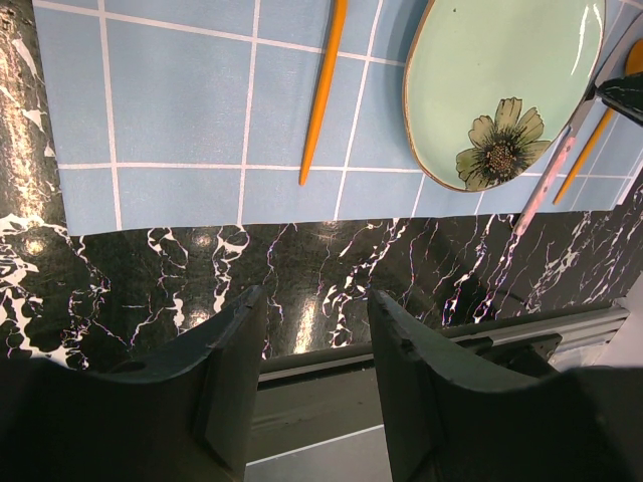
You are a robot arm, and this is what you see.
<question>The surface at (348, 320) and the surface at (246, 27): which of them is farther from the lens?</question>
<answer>The surface at (348, 320) is farther.</answer>
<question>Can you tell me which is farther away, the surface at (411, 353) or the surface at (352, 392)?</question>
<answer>The farther one is the surface at (352, 392).</answer>
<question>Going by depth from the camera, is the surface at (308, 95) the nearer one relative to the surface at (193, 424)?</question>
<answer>no</answer>
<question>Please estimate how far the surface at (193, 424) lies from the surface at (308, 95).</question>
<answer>Estimated: 9.7 in.</answer>
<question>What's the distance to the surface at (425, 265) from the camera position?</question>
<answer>Approximately 16.5 in.</answer>
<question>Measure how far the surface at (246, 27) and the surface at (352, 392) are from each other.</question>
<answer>They're about 15.9 in apart.</answer>
